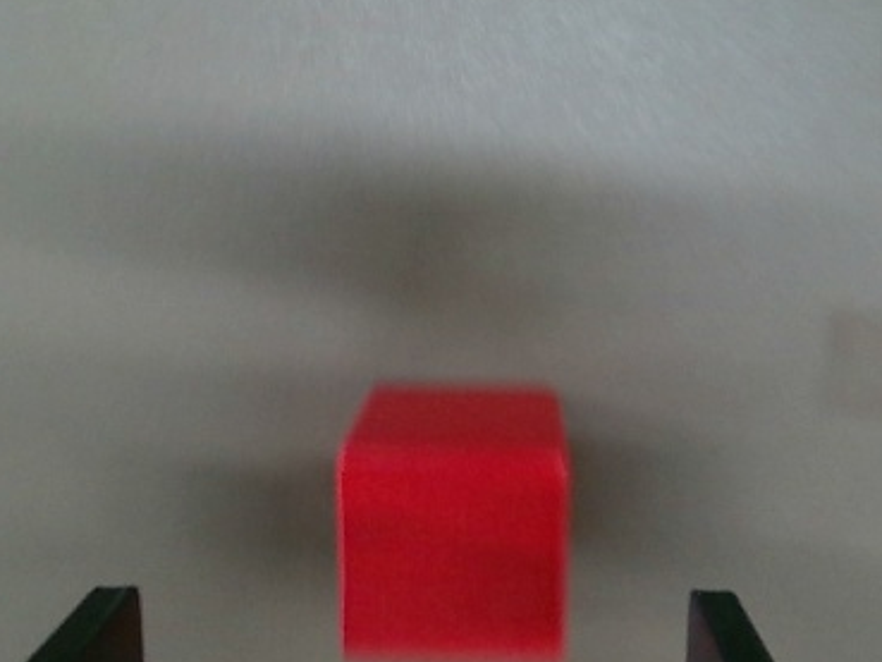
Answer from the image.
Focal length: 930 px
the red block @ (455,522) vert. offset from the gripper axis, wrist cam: Up 0.3in
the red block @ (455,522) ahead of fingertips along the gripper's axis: 0.9in
